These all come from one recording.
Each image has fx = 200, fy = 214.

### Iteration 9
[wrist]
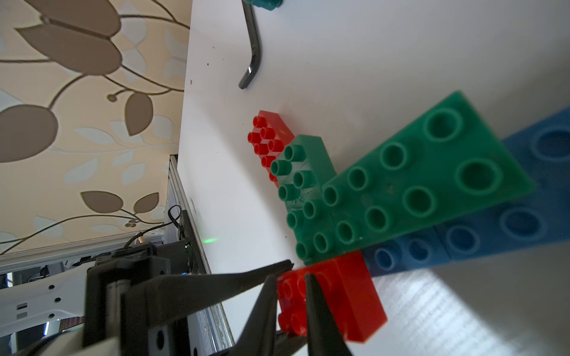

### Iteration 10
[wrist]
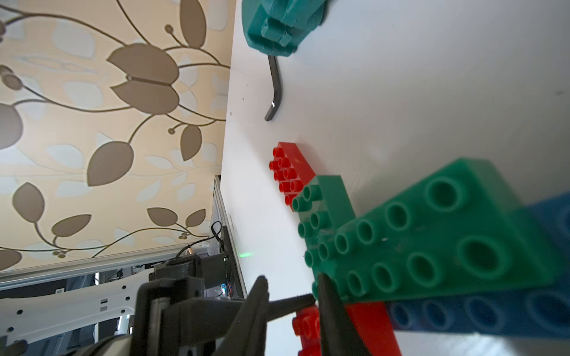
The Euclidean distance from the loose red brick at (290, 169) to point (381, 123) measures 78mm.
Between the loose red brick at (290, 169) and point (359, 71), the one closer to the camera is point (359, 71).
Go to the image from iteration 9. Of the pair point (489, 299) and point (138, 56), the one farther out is point (138, 56).
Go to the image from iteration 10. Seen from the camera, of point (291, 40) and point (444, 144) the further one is point (291, 40).
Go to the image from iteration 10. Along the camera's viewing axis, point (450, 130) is 86mm out.
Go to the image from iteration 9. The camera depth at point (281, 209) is 179mm.
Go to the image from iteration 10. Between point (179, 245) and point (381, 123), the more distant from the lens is point (179, 245).
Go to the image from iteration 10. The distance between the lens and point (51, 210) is 539mm.
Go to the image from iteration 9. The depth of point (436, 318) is 95mm.
